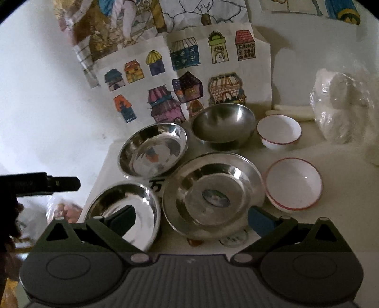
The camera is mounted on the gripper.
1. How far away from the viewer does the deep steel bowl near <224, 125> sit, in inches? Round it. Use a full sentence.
Along the camera's viewing axis, the deep steel bowl near <224, 125> is 13 inches out.
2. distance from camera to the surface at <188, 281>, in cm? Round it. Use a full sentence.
In camera coordinates, the surface at <188, 281> has a depth of 4 centimetres.
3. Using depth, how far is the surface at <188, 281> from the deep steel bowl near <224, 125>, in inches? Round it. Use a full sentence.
Between the surface at <188, 281> and the deep steel bowl near <224, 125>, the distance is 13 inches.
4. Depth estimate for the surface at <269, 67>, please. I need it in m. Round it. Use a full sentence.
From the viewpoint of this photo, the surface at <269, 67> is 0.29 metres away.
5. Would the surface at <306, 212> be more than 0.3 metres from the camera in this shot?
No
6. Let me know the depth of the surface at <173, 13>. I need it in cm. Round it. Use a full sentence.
Measured from the camera, the surface at <173, 13> is 23 centimetres away.
